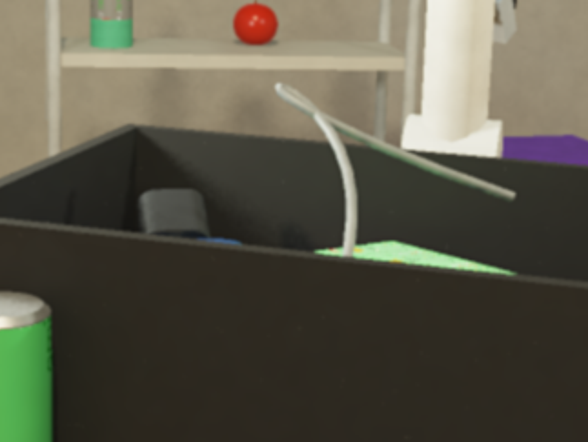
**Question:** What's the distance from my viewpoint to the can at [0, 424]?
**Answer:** The image puts the can at [0, 424] at a depth of 76.6cm.

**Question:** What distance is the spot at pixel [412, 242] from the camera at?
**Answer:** Measured from the camera, the spot at pixel [412, 242] is 103.9cm away.

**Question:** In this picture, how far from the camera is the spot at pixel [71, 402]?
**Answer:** The distance between the lens and the spot at pixel [71, 402] is 81.1cm.

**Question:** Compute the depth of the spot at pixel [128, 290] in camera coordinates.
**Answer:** From the lens, the spot at pixel [128, 290] is about 78.5cm away.

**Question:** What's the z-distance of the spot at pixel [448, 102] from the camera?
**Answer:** The spot at pixel [448, 102] sits 118.2cm from the camera.

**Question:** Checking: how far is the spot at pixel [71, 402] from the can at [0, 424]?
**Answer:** Going straight from the spot at pixel [71, 402] to the can at [0, 424] covers 5.4cm.

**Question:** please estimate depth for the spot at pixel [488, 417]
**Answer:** Looking through the camera, the spot at pixel [488, 417] is about 74.4cm away.

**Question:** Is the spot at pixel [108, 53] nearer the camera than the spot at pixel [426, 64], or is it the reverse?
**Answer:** Comparing how far the spot at pixel [108, 53] and the spot at pixel [426, 64] are from the camera, the nearer is the spot at pixel [426, 64].

